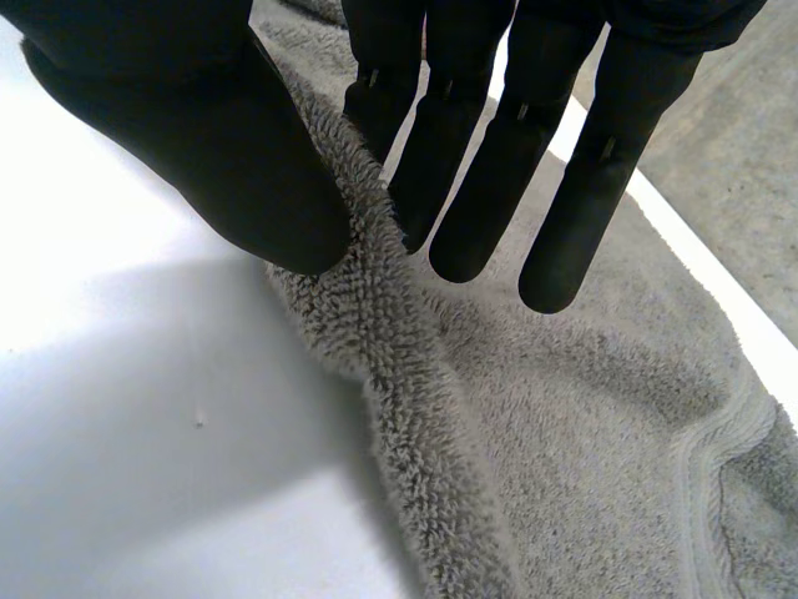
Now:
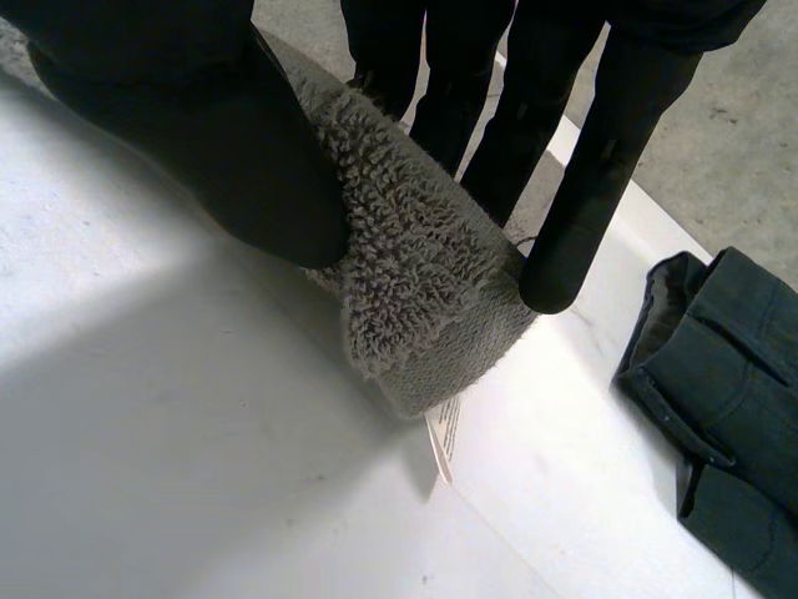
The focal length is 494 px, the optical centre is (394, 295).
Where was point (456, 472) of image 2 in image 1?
out of view
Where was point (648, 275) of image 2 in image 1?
out of view
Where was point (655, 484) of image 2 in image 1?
out of view
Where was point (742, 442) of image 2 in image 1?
out of view
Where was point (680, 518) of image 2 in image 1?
out of view
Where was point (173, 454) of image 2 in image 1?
out of view
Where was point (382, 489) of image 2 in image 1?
out of view
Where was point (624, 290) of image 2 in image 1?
out of view
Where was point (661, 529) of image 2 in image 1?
out of view
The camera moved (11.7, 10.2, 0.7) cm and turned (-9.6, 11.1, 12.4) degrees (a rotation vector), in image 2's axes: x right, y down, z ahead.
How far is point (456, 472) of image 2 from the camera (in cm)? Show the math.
In image 1: out of view, so can't triangulate
Estimated depth ~ 16.7 cm
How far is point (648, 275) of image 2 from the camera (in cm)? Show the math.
In image 1: out of view, so can't triangulate
Estimated depth ~ 38.0 cm
